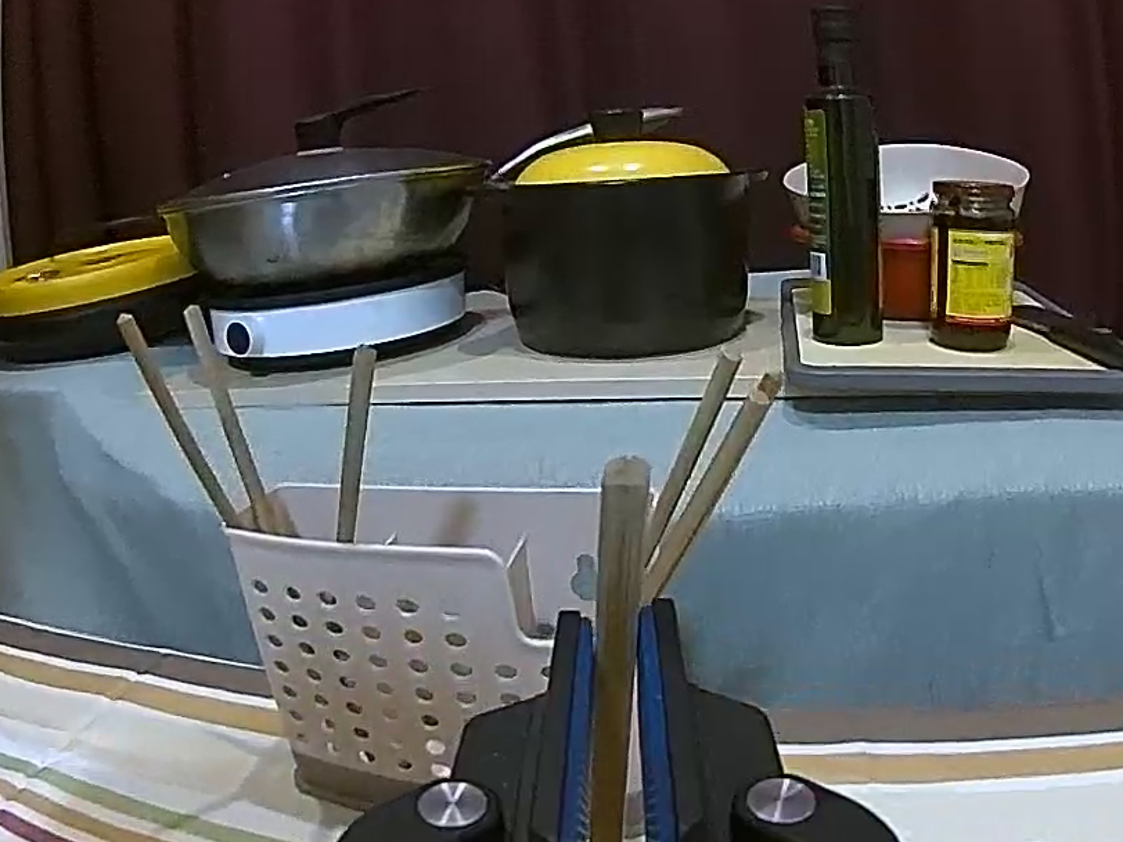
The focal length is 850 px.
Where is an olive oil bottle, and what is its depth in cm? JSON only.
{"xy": [837, 115], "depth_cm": 60.0}
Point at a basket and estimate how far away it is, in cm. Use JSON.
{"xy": [413, 628], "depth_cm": 33.1}
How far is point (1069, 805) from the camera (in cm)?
32.9
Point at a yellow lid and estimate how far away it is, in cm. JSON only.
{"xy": [644, 158], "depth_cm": 66.1}
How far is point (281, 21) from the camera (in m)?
1.010
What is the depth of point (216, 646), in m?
0.638
